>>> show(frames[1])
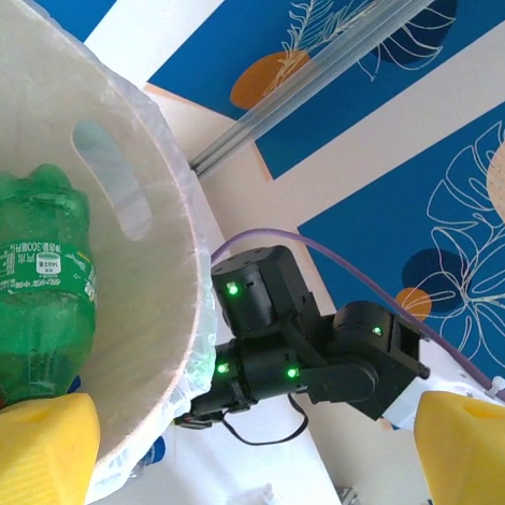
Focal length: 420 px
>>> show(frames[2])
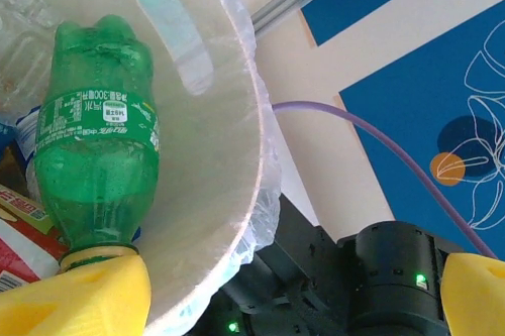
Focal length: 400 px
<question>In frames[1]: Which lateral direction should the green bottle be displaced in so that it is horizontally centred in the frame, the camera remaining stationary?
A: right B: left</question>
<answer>A</answer>
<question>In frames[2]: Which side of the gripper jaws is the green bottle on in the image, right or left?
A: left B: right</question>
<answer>A</answer>
